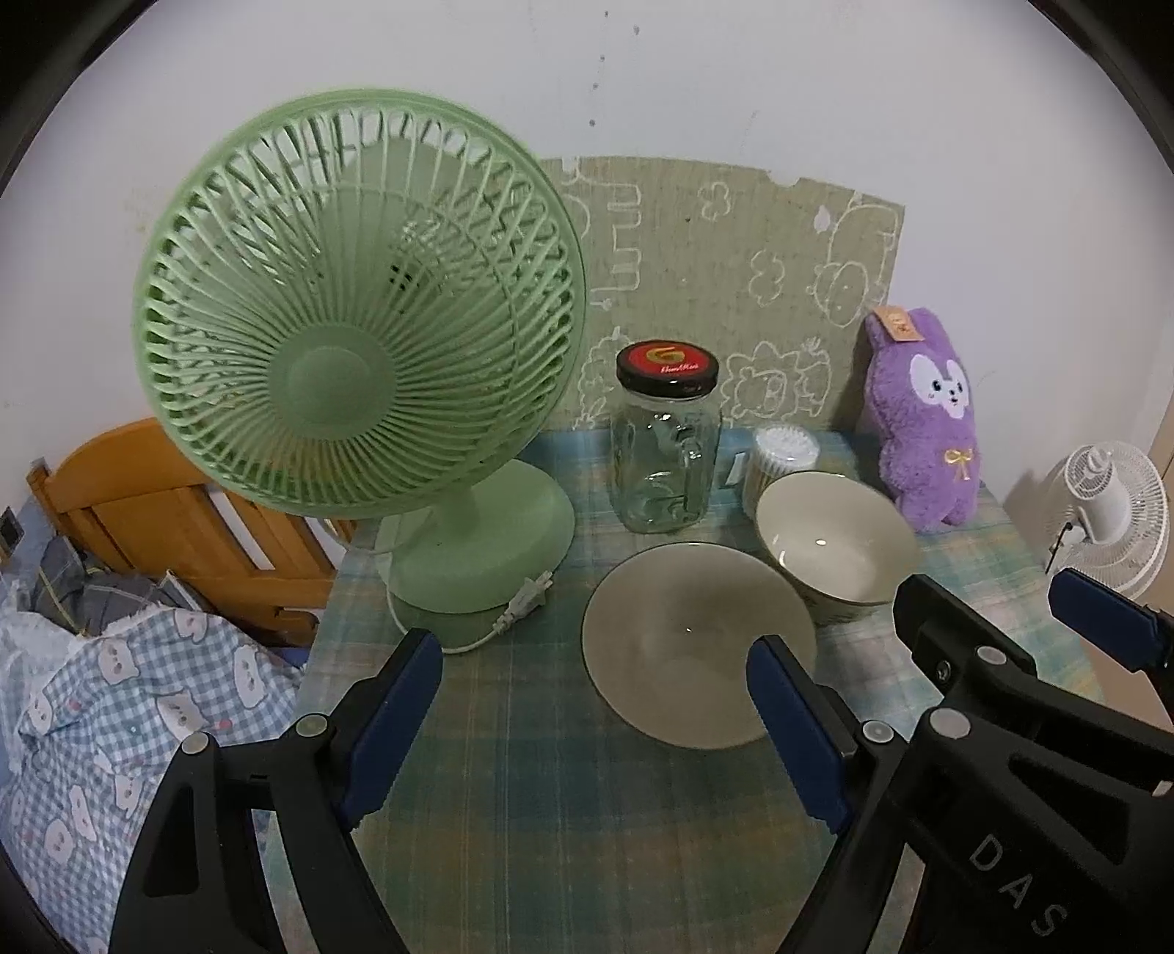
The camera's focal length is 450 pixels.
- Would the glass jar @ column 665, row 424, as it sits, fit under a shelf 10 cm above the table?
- No
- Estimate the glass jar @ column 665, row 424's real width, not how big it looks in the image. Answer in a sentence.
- The physical width of the glass jar @ column 665, row 424 comes out to 7.8 cm.
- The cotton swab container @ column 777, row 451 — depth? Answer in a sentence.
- The z-distance from the camera to the cotton swab container @ column 777, row 451 is 33.0 cm.
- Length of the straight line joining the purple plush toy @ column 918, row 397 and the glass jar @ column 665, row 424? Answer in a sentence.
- The 3D distance between the purple plush toy @ column 918, row 397 and the glass jar @ column 665, row 424 comes to 25.6 cm.
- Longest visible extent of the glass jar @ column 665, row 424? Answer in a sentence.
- The longest measurement of the glass jar @ column 665, row 424 is around 14.8 cm.
